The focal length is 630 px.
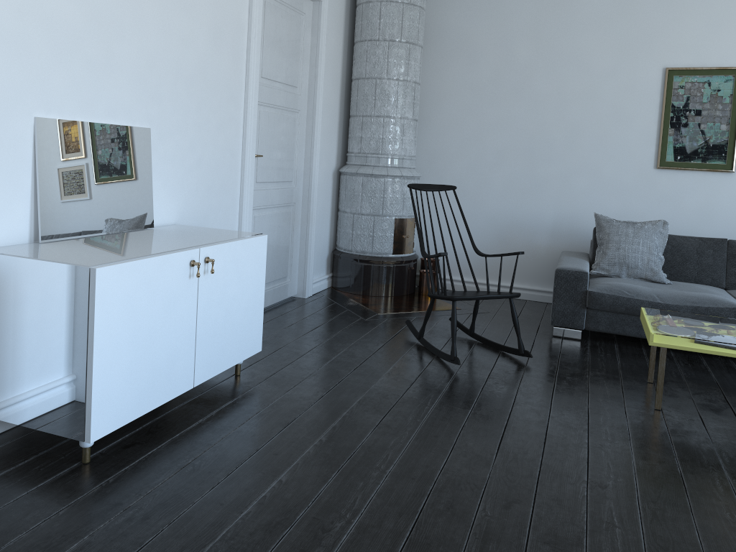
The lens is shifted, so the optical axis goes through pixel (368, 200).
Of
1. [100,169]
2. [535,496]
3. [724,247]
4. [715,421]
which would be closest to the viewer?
[535,496]

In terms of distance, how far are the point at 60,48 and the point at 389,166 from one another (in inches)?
121

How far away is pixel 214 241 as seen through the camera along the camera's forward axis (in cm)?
812

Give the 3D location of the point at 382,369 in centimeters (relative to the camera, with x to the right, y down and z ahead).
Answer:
(8, 93, 349)

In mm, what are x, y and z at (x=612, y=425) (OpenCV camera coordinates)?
(1121, 1036, 2909)

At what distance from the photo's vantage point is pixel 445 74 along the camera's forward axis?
18.7ft

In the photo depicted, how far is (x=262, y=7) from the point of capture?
4.25 m

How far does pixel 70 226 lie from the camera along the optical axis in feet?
8.81

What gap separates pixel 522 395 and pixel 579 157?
2731mm

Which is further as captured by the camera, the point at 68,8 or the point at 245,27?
the point at 245,27

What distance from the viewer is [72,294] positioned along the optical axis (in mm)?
2174

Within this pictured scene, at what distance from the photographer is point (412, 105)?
538 centimetres

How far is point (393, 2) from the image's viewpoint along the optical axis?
5.22 m

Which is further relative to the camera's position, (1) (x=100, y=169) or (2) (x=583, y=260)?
(2) (x=583, y=260)

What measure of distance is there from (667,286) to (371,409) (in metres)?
2.63

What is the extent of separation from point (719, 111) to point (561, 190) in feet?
4.43

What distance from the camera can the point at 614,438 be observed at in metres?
2.78

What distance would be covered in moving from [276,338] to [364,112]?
2.18 meters

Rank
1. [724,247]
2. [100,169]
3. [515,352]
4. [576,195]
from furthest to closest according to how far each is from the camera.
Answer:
[576,195]
[724,247]
[515,352]
[100,169]

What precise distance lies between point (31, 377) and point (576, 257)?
3838 millimetres

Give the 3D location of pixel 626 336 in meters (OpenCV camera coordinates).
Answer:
(1.85, 0.97, 4.53)

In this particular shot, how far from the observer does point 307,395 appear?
304cm

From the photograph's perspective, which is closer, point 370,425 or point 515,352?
point 370,425
